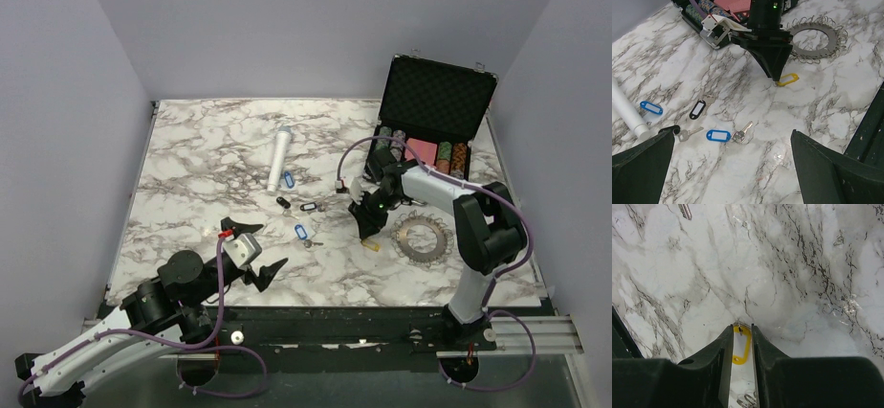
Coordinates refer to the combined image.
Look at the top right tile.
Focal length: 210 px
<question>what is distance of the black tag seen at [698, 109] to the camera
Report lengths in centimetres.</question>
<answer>44.2 centimetres, roughly.</answer>
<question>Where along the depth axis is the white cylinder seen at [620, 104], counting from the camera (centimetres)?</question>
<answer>It's roughly 43.8 centimetres from the lens.</answer>
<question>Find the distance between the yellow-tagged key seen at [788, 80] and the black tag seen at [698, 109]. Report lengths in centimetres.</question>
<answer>Around 20.4 centimetres, point to point.</answer>
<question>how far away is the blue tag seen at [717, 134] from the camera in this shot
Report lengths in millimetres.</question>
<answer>Roughly 400 millimetres.</answer>
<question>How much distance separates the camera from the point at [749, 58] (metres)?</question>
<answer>Looks like 0.518 metres.</answer>
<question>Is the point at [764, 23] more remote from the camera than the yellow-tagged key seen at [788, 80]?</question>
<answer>No.</answer>
